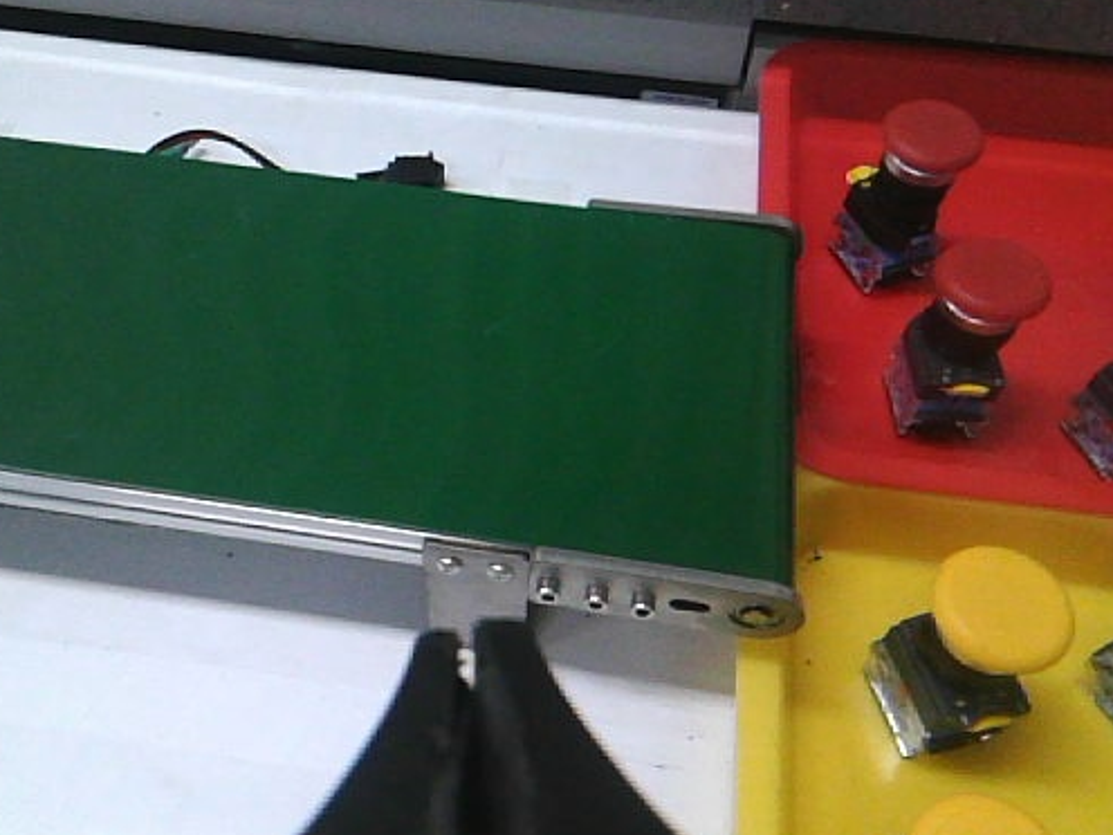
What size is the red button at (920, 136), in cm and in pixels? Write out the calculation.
Actual size ~ 3.5 cm
Endpoints: (885, 136), (981, 136)
Size in pixels = 981 - 885 = 96 px
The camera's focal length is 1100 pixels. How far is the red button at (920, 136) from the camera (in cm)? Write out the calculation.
Distance = focal length * actual size / size in pixels = 1100 * 3.5 / 96 = 40.1 cm
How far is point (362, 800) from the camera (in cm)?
8.0
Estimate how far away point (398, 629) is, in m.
0.390
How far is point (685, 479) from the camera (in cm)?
34.0
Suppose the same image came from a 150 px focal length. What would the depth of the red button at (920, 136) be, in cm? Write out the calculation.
Distance = focal length * actual size / size in pixels = 150 * 3.5 / 96 = 5.5 cm
